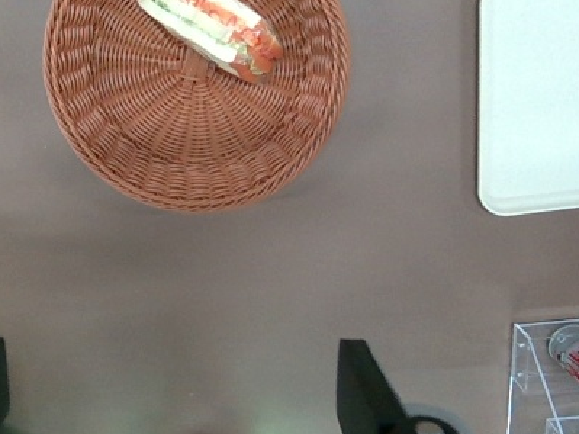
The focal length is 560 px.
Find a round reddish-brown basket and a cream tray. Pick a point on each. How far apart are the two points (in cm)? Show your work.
Round reddish-brown basket: pixel (112, 131), depth: about 59.2 cm
Cream tray: pixel (578, 87), depth: about 59.3 cm
Offset in the image plane: about 49.5 cm
Depth offset = 59.3 - 59.2 = 0.1 cm
Total distance = sqrt(offset in the image plane^2 + depth offset^2) = sqrt(49.5^2 + 0.1^2) = 49.5 cm
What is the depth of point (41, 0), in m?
0.571
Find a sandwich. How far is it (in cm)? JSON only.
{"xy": [209, 23], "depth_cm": 47.0}
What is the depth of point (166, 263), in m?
0.652
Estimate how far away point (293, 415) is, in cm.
70.9
